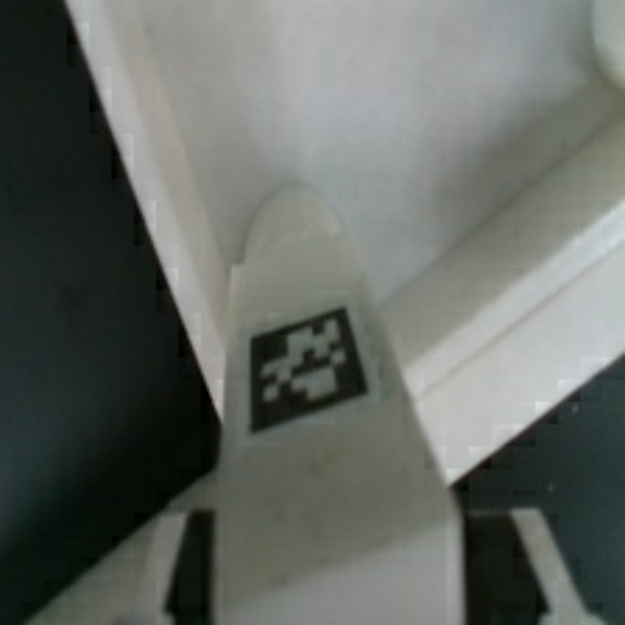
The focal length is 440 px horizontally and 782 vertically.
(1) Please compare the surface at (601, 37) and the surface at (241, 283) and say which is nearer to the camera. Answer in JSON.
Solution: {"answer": "surface at (241, 283)"}
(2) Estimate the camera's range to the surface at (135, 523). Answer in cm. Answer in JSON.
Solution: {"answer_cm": 16.2}
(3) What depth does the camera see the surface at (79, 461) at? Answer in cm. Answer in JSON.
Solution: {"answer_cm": 15.4}
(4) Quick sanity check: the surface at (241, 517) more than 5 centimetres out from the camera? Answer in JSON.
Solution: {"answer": true}
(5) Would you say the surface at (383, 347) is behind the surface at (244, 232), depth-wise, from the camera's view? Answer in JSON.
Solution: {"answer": false}
